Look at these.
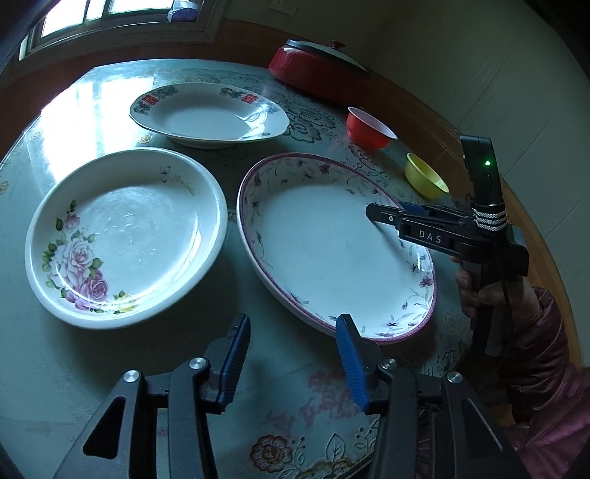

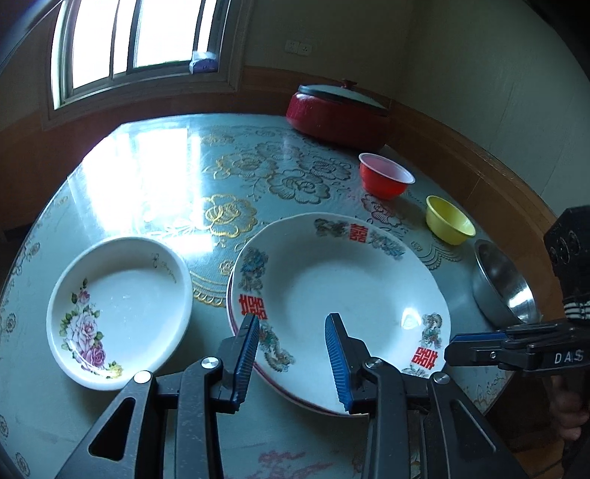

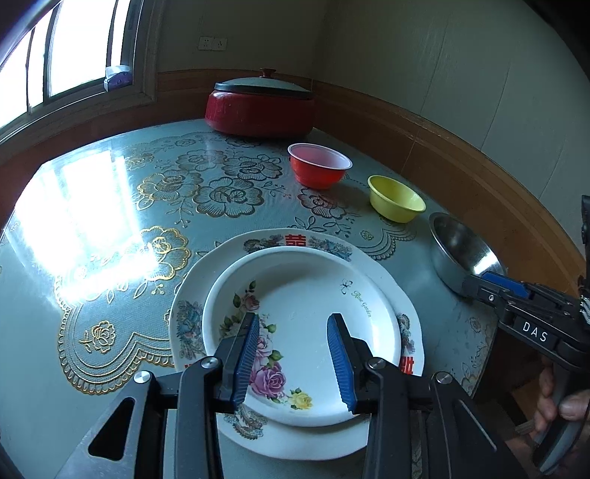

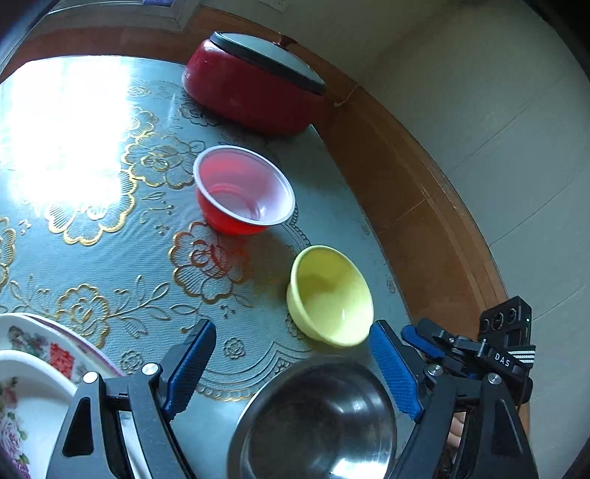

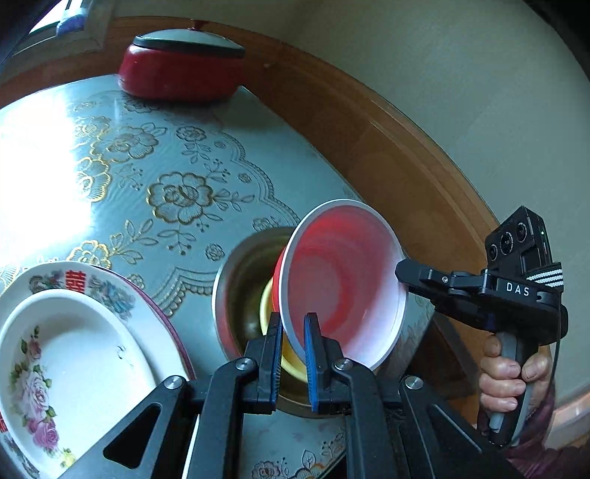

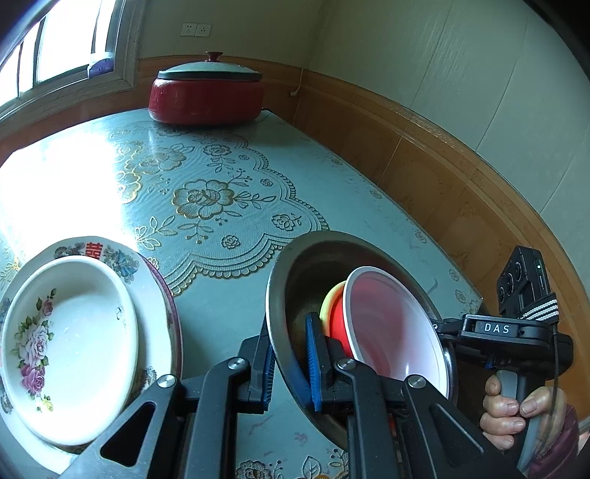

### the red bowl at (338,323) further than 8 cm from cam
yes

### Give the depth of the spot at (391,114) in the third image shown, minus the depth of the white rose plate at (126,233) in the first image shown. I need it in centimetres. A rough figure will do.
100 cm

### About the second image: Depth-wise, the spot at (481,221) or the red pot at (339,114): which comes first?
the red pot at (339,114)

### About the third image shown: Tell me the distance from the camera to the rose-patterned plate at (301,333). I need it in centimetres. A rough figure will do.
18 cm

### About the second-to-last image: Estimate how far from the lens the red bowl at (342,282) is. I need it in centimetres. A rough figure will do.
19 cm

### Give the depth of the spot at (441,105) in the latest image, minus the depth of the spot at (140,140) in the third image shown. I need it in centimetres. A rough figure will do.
27 cm

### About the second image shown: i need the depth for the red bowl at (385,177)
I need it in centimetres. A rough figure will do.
36 cm

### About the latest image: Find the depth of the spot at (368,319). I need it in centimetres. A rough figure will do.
16 cm

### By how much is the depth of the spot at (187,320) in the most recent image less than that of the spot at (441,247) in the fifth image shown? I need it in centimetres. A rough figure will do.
75 cm

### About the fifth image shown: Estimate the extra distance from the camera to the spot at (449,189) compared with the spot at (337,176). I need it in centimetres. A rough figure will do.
35 cm

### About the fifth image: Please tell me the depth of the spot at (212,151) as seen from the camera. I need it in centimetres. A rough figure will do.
34 cm

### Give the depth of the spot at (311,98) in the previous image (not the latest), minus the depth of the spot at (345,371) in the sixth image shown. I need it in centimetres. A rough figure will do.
111 cm

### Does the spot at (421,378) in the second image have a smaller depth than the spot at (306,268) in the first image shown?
yes

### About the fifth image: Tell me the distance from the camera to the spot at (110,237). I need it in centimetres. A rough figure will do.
18 cm

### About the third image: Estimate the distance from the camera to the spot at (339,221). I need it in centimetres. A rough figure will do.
34 cm

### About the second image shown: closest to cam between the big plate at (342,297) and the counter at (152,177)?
the big plate

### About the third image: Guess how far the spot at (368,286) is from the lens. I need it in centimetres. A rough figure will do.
20 cm

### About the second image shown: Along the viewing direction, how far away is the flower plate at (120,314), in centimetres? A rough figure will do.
15 cm

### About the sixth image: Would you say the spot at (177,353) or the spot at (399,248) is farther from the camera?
the spot at (399,248)

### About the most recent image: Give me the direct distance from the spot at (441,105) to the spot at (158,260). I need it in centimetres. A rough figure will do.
117 cm

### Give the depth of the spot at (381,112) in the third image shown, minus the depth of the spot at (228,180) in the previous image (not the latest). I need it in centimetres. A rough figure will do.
86 cm

